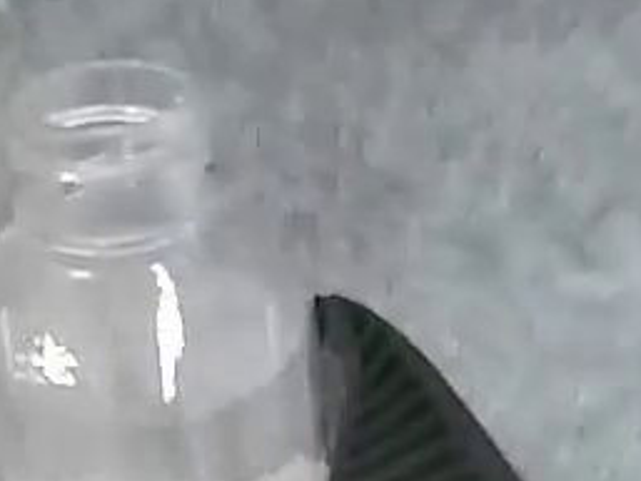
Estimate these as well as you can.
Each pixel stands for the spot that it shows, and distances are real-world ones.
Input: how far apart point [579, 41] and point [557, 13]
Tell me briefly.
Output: Going straight from point [579, 41] to point [557, 13] covers 9 mm.
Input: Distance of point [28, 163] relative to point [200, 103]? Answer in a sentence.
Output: Measured point to point, point [200, 103] and point [28, 163] are 40 mm apart.
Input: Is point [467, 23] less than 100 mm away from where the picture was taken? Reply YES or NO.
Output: NO
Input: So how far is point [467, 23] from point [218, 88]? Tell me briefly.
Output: As the crow flies, point [467, 23] to point [218, 88] is 60 mm.
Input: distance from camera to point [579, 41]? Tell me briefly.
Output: The depth of point [579, 41] is 271 mm.
